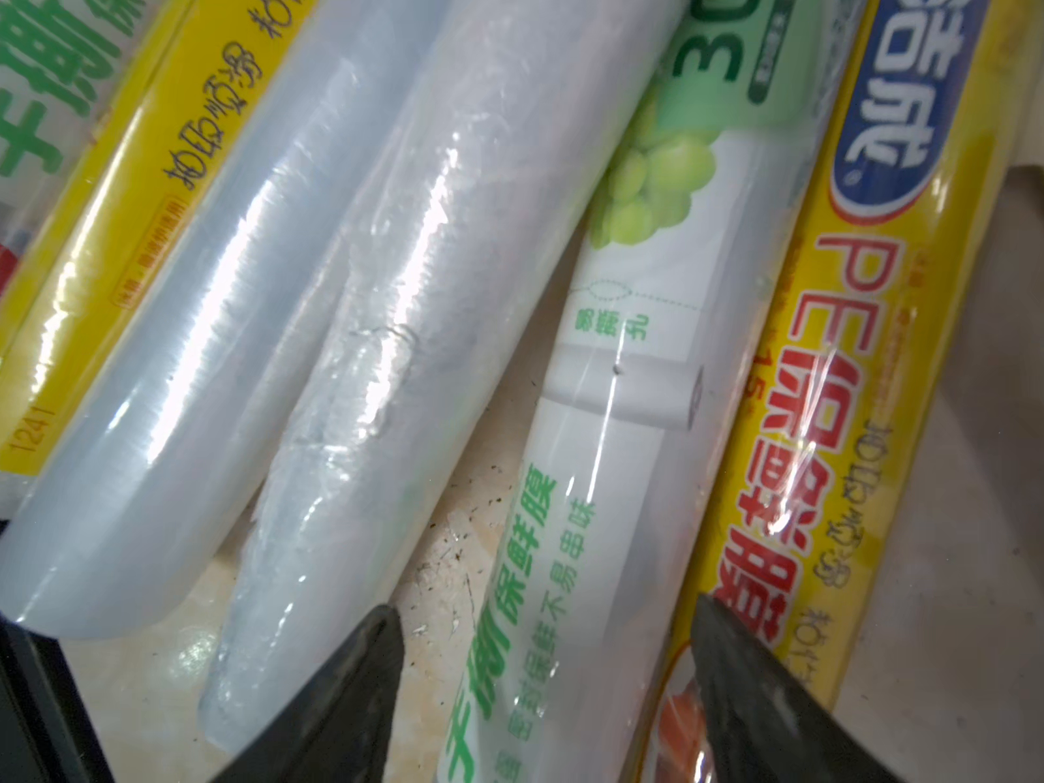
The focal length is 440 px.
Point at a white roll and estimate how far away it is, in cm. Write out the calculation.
Position in the image: (610, 442)
Edge pixels: (549, 359), (733, 417)
Size in pixels = √((733 - 549)² + (417 - 359)²) = 193 px
Actual size ≈ 4.6 cm
Depth = focal length · actual size / size in pixels = 440 · 4.6 / 193 = 10.5 cm
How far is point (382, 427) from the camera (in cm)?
9.7
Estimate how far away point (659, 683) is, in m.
0.122
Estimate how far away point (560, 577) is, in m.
0.109
